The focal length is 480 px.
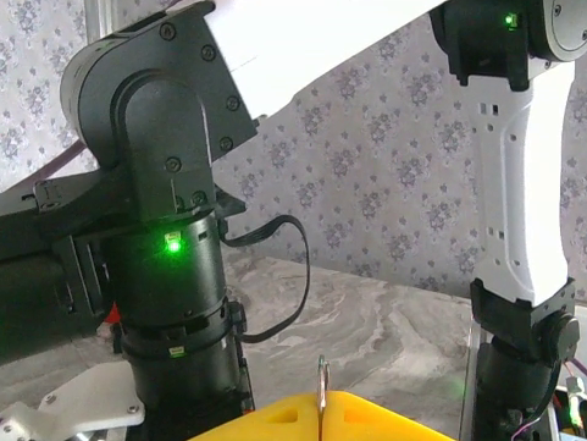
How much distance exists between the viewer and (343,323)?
0.62 metres

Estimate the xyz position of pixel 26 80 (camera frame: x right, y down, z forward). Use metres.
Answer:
(-0.439, -0.230, 0.808)

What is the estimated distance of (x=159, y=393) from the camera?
0.24 m

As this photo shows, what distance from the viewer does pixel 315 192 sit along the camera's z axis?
851 millimetres

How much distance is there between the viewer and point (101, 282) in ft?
0.71

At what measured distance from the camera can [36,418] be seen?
244 mm

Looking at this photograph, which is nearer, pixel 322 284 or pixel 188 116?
pixel 188 116

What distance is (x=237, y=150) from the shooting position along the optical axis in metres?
0.89

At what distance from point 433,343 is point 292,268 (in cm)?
27.6

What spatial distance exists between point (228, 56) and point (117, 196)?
74mm

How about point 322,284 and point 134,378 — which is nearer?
point 134,378

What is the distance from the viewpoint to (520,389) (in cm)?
43.3

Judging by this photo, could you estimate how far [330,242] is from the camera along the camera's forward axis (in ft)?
2.84

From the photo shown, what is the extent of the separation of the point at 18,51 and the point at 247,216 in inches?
18.06

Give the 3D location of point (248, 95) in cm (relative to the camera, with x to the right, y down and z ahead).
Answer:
(-2.0, -5.4, 21.3)

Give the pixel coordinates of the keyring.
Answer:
(321, 385)

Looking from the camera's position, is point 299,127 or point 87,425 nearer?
point 87,425

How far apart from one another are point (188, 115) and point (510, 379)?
0.40 metres
